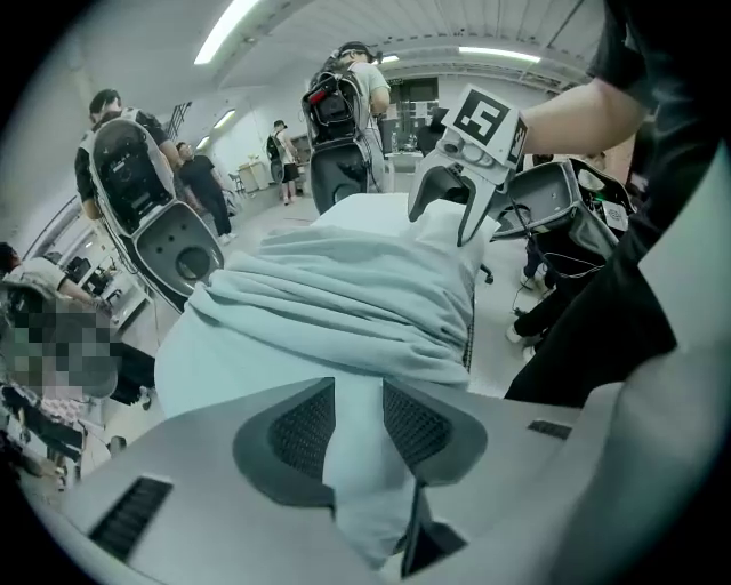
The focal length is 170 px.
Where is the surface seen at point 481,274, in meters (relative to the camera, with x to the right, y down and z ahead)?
(1.012, -0.153, 1.272)

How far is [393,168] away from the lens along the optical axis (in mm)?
1695

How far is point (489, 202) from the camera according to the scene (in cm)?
17.0

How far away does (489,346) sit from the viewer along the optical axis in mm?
878

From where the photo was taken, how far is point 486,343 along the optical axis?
2.937 feet

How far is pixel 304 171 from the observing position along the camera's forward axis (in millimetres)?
2936

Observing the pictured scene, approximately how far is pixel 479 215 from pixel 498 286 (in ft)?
4.537

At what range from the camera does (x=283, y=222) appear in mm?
2435

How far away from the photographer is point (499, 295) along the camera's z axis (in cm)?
111.5

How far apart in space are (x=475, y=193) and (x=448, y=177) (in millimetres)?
51

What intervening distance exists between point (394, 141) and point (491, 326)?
207.6cm

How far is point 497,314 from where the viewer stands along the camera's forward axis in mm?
1011

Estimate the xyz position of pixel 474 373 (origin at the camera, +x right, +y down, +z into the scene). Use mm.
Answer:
(623, 442, 795)

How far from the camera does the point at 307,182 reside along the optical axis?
121.19 inches

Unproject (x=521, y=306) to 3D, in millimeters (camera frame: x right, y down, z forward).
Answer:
(1207, 105, 1017)
